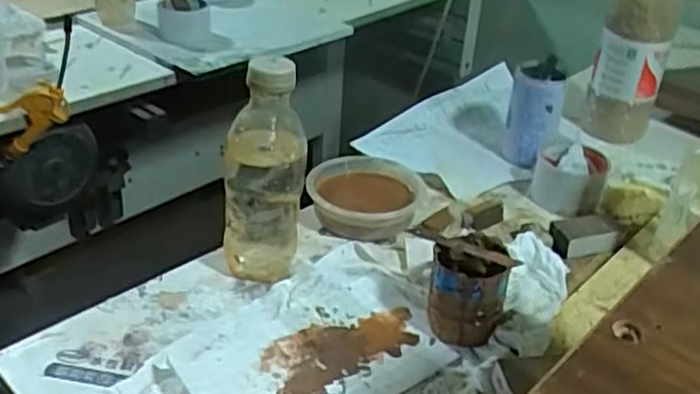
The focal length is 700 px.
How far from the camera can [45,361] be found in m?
0.56

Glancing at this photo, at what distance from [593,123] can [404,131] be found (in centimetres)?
28.9

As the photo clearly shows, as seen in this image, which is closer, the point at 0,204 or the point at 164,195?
the point at 0,204

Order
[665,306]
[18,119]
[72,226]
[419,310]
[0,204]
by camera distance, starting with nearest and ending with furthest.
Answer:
[665,306]
[419,310]
[18,119]
[0,204]
[72,226]

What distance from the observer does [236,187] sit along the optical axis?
0.63m

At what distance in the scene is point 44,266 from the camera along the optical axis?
1930 mm

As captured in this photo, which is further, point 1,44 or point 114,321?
point 1,44

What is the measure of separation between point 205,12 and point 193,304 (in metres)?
0.60

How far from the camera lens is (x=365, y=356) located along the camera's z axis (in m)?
0.59

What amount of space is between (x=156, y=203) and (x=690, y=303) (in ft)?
5.09

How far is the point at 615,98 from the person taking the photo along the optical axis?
96.7cm

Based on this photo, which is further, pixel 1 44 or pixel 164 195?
pixel 164 195

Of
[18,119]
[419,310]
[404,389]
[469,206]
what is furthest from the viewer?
[18,119]

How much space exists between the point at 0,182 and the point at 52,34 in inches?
9.28

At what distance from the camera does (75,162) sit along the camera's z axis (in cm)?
105.3

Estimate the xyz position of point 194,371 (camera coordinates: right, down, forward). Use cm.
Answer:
(-12.5, 14.1, 56.1)

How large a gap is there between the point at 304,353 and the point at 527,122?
45.1cm

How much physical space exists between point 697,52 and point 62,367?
123.8cm

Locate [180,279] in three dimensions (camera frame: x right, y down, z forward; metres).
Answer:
(-0.161, 0.079, 0.663)

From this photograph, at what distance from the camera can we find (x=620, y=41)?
91.3cm

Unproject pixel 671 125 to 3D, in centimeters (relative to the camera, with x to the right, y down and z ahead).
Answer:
(47.0, -10.5, 102.1)

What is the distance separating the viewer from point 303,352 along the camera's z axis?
58.2cm

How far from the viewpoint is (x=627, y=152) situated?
3.141 feet
